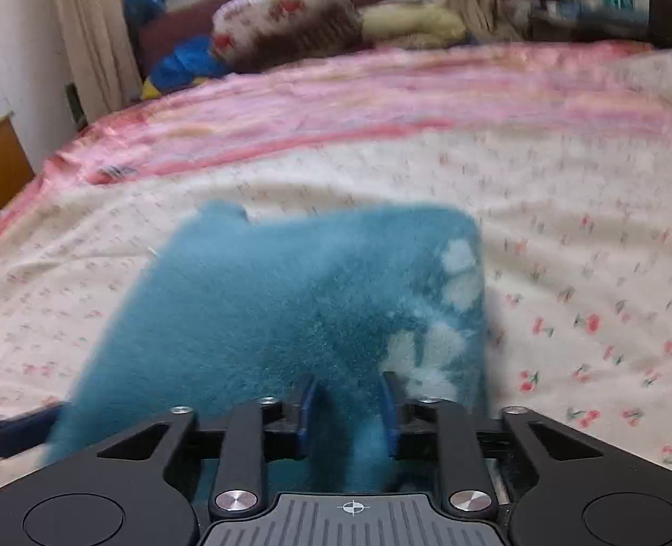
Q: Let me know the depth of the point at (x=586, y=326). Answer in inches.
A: 8.8 in
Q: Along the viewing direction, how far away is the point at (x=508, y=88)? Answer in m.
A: 0.581 m
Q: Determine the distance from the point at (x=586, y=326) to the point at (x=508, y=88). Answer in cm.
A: 51.5 cm
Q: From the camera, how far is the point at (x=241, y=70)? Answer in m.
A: 1.421 m
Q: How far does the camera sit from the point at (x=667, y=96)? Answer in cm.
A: 48.8 cm
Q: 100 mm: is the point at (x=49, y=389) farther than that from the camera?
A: Yes
